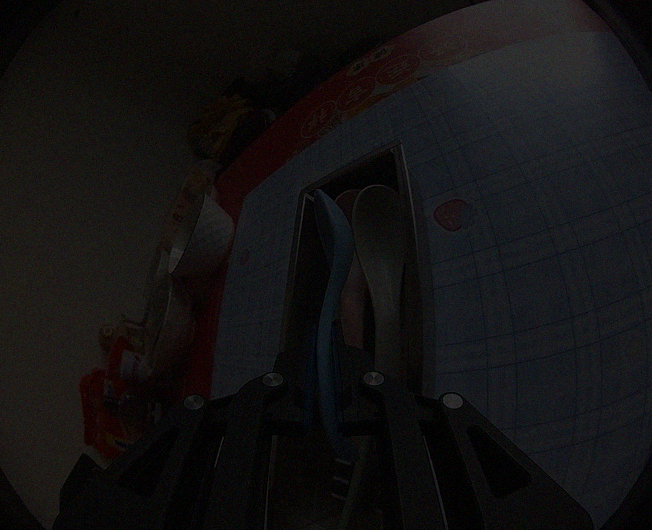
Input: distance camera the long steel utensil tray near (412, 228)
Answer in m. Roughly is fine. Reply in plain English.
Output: That's 0.12 meters.
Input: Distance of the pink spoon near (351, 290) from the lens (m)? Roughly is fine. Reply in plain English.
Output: About 0.16 meters from the camera.
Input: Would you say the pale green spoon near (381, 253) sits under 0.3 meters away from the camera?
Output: yes
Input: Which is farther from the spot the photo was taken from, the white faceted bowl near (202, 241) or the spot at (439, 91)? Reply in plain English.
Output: The farther one is the white faceted bowl near (202, 241).
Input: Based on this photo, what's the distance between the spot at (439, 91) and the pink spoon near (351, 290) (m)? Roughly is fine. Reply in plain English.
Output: ~0.21 meters
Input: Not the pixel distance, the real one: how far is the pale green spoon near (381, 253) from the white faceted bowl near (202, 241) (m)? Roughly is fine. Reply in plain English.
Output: Close to 0.28 meters.
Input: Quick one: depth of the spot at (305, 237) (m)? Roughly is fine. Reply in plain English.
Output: The camera is 0.19 meters from the spot at (305, 237).
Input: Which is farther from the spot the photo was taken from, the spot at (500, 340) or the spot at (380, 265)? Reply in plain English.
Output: The more distant is the spot at (380, 265).
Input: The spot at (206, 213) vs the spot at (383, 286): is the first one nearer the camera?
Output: no
